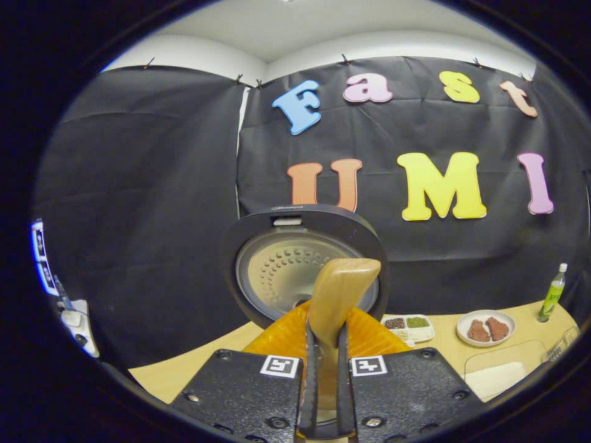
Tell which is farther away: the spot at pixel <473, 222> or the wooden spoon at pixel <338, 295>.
The spot at pixel <473, 222> is further.
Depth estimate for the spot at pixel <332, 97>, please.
Estimated at 30.4 inches.
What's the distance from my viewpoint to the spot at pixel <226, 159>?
The camera is 34.1 inches from the spot at pixel <226, 159>.
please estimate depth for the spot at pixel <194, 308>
26.6 inches.
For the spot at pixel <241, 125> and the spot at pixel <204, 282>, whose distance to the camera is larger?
Probably the spot at pixel <241, 125>.
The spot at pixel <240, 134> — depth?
37.6 inches, roughly.
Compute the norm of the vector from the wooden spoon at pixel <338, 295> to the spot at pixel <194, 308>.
About 32.4 inches apart.
